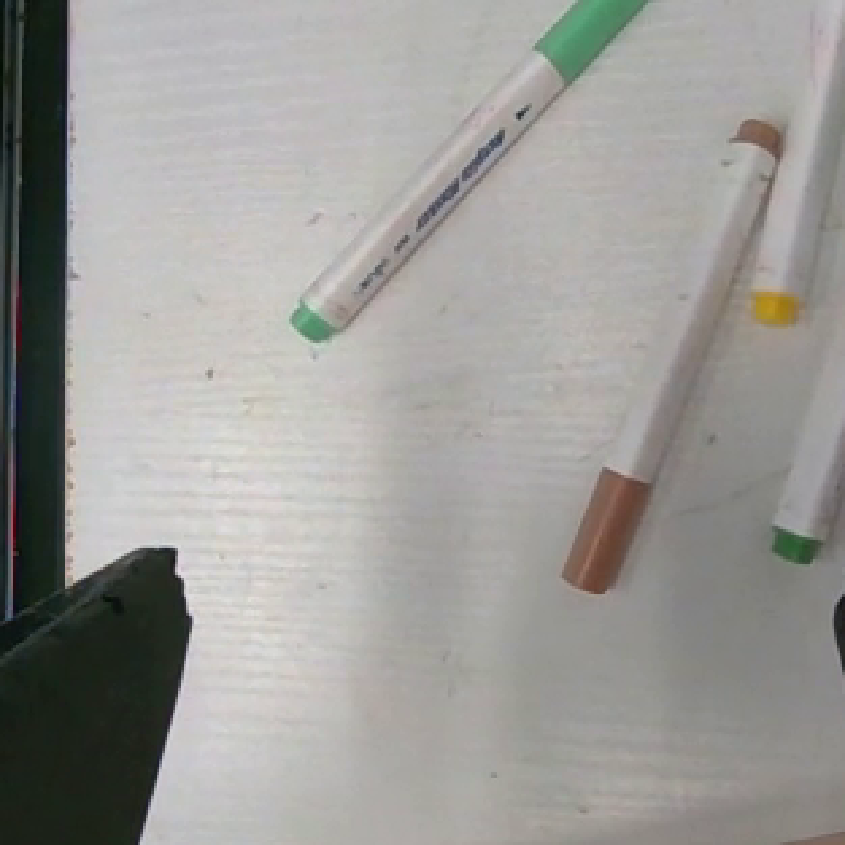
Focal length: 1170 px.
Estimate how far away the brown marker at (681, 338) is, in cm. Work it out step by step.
True size ≈ 12.3 cm
Edge pixels: (584, 590), (766, 122)
Size in the image = √((766 - 584)² + (590 - 122)²) = 502 px
Depth = focal length · true size / size in the image = 1170 · 12.3 / 502 = 28.7 cm
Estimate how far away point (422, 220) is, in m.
0.30
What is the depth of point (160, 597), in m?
0.14
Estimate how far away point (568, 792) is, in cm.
30.0
